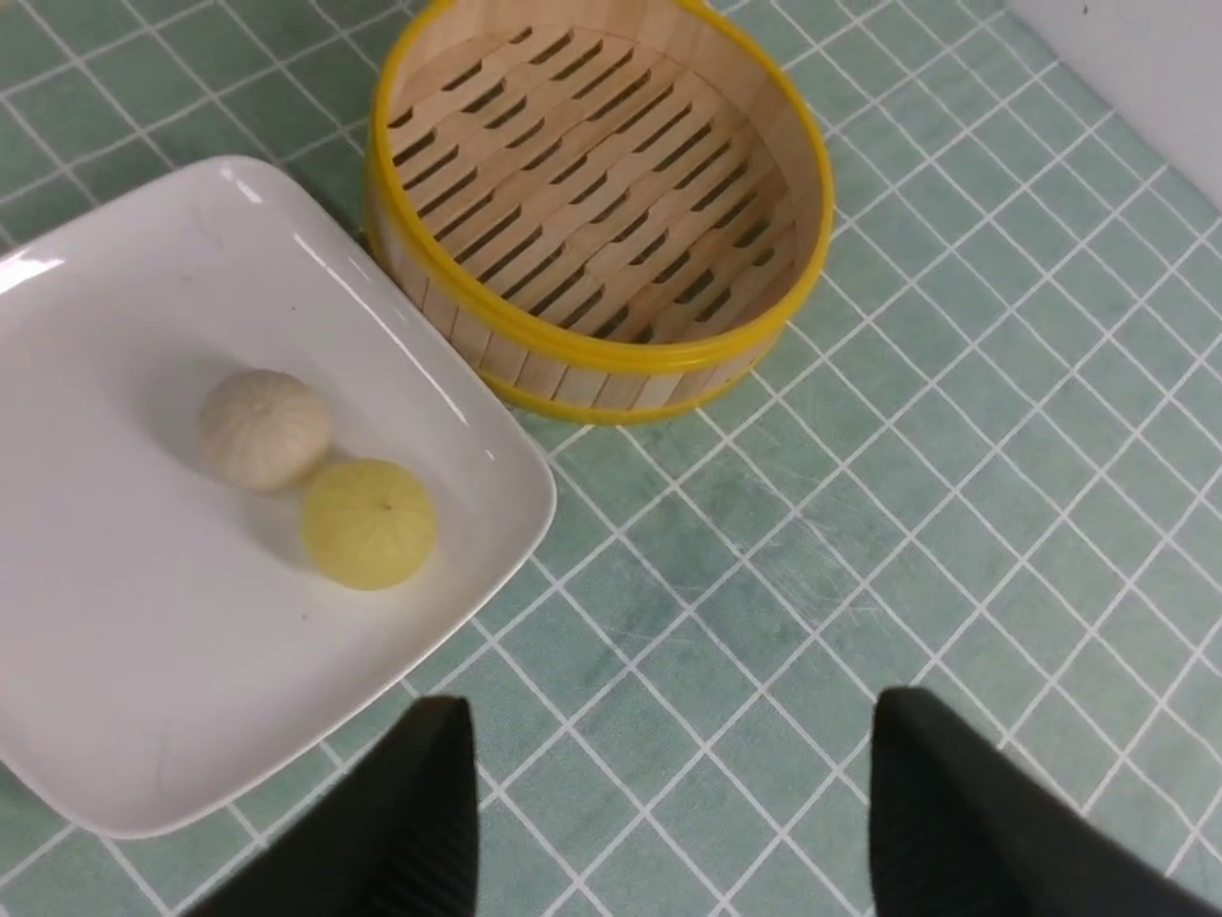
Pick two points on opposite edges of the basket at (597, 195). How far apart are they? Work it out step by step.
Physical span ≈ 22.6 cm
Edge pixels: (365, 211), (831, 211)
Span in the image = 831 - 365 = 466 px
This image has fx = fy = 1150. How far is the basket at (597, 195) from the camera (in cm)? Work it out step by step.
Depth = focal length · physical span / span in the image = 1150 · 22.6 / 466 = 55.8 cm
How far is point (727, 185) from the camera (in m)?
0.613
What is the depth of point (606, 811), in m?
0.483
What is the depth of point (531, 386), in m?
0.531
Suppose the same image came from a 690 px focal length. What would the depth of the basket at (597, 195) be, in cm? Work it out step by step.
Depth = focal length · physical span / span in the image = 690 · 22.6 / 466 = 33.5 cm
